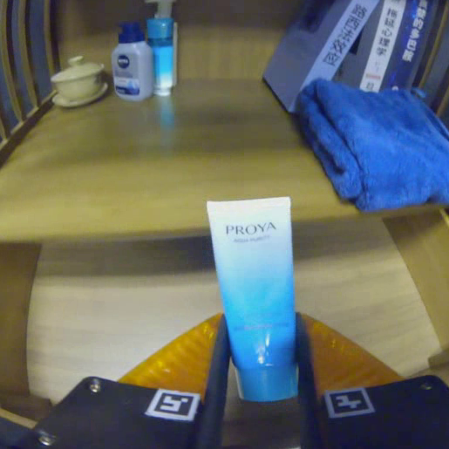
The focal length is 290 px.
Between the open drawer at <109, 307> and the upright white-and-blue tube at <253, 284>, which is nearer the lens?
The upright white-and-blue tube
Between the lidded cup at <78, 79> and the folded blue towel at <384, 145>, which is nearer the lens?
The folded blue towel
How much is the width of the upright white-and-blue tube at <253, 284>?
33 millimetres
